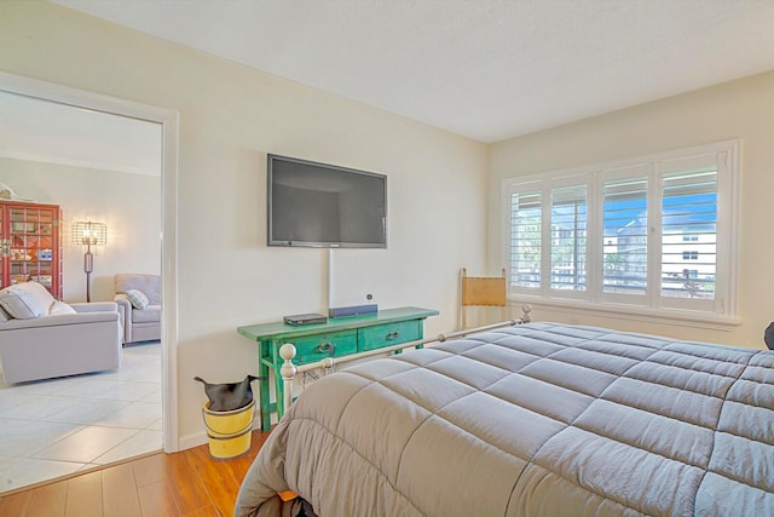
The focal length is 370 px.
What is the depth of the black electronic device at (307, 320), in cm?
255.1
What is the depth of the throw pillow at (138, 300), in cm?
495.7
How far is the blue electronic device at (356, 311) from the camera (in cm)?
289.6
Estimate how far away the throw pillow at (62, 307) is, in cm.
406.8
